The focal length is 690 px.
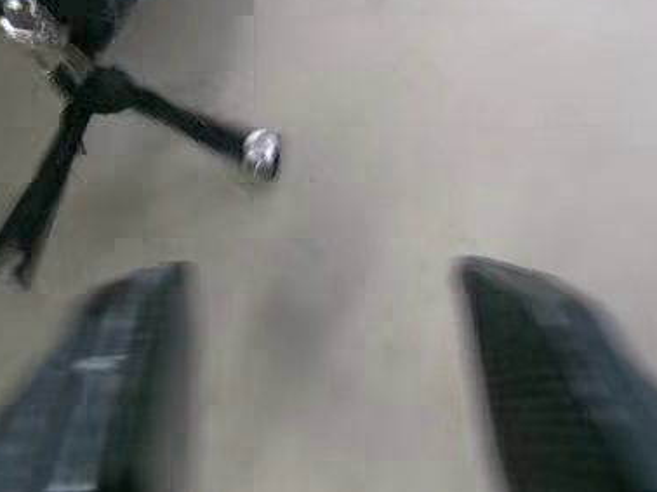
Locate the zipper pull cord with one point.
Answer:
(51, 179)

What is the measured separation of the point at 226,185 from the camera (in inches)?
5.68

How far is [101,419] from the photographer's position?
0.197 feet

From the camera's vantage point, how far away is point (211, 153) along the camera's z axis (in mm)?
143

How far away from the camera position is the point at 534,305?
0.081 m

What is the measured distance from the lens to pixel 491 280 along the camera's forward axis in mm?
93

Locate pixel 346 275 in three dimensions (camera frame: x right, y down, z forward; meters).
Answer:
(0.003, 0.006, 0.142)

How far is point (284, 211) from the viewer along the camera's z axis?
0.146 metres

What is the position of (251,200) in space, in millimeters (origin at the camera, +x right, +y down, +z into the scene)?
(-16, -10, 144)

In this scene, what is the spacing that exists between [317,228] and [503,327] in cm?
6.5

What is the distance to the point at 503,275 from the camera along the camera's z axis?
0.306 feet

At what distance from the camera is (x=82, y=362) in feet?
0.216

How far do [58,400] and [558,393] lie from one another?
1.92 inches
